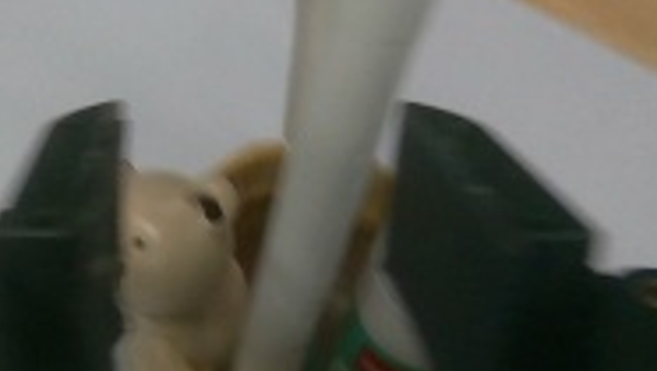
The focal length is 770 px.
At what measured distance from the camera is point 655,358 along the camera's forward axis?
6.8cm

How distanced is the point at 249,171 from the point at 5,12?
0.174 metres

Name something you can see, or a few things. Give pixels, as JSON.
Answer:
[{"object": "white pen", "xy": [344, 111]}]

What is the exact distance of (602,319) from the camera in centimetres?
7.7

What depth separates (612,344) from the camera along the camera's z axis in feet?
0.241

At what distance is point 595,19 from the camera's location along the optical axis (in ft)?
1.133

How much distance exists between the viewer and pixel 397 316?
12.1cm

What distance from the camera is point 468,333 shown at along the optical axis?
0.085 metres

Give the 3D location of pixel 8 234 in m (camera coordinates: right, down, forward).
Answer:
(-0.030, 0.005, 0.069)

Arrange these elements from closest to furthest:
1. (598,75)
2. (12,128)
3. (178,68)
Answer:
(12,128)
(178,68)
(598,75)

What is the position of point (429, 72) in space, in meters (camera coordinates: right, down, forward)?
(0.036, -0.042, 0.294)

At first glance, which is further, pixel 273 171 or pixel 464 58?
pixel 464 58

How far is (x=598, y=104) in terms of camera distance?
29.4 cm

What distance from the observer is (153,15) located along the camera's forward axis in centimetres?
29.4

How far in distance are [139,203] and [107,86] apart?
153 mm

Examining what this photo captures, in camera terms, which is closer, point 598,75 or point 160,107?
point 160,107

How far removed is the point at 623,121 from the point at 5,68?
22.3 cm

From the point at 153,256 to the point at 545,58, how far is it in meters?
0.214
